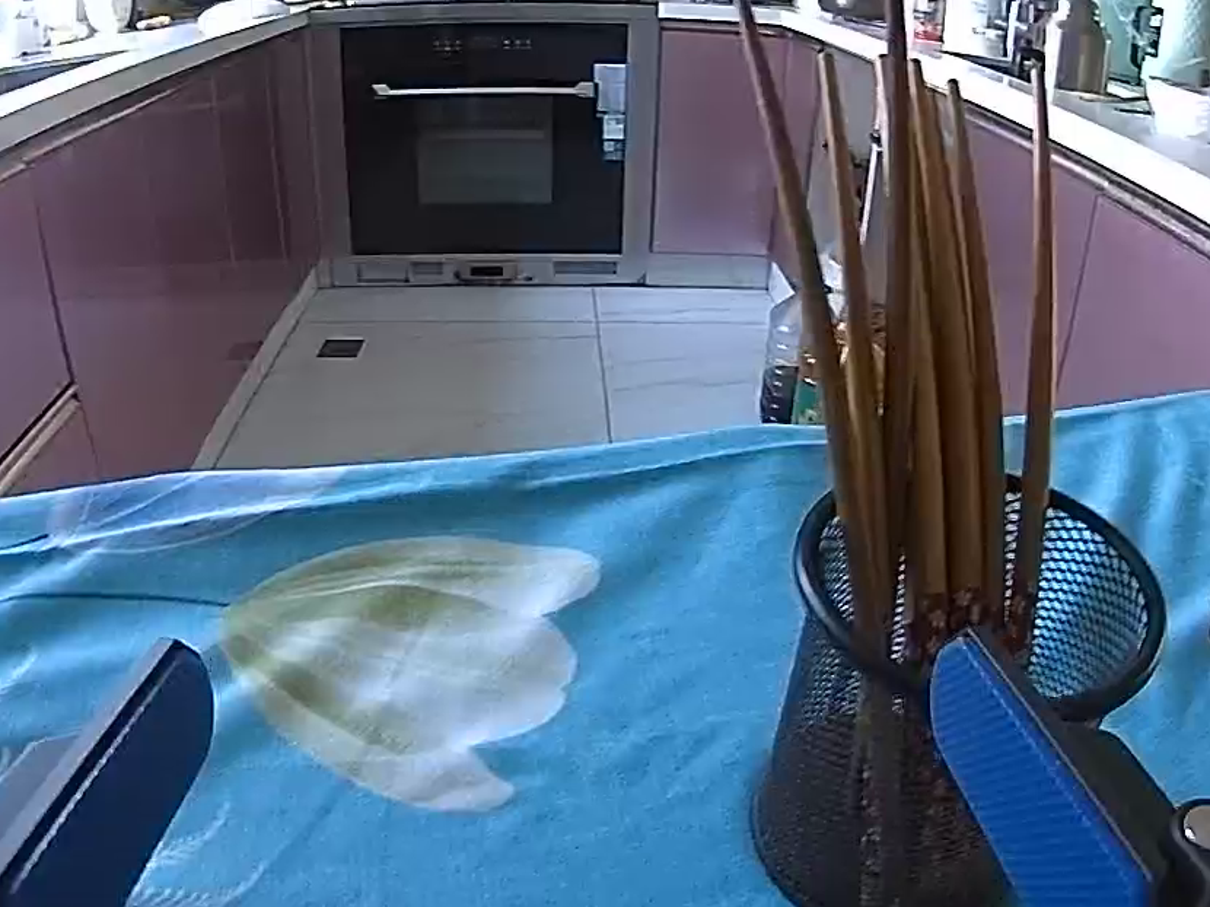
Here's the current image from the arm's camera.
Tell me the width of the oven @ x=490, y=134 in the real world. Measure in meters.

0.80 metres

